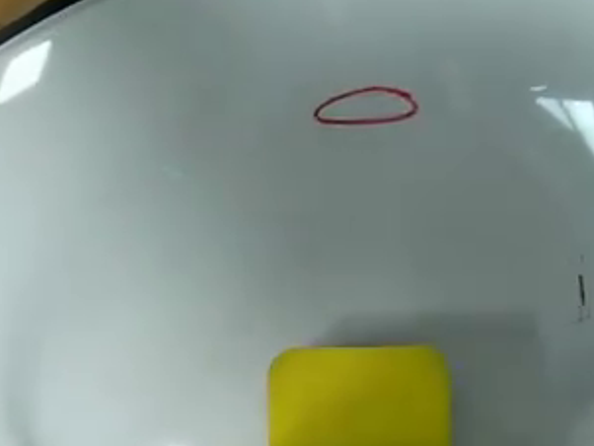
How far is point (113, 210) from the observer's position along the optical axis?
0.167 metres

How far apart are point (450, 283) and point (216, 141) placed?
108 mm

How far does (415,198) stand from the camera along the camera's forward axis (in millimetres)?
146

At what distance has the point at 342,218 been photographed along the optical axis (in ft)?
0.484

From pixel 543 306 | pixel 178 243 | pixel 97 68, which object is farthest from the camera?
pixel 97 68

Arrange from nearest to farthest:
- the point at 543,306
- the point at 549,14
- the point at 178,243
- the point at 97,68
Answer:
the point at 543,306, the point at 178,243, the point at 549,14, the point at 97,68

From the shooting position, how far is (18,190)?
187 mm

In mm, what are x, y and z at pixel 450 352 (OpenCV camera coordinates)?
(50, 41, 124)

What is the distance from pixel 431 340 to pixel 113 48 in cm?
22.5

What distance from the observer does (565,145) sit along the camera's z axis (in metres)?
0.146

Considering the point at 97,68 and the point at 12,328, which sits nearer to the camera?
the point at 12,328

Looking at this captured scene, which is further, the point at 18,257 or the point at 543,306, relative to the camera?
the point at 18,257

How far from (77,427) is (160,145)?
4.78 inches

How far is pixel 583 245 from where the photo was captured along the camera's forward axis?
129mm

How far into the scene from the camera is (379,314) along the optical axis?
133 millimetres

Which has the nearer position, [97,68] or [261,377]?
[261,377]

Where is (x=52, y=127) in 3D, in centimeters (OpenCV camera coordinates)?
(-13.4, -5.9, 19.8)

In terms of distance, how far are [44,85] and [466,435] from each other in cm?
28.4

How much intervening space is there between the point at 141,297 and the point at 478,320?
12.3cm

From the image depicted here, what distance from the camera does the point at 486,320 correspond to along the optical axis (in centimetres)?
12.6

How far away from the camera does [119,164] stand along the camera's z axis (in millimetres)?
176

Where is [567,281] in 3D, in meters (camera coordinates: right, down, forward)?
(0.096, 0.017, 0.126)

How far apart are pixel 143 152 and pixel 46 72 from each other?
0.126m
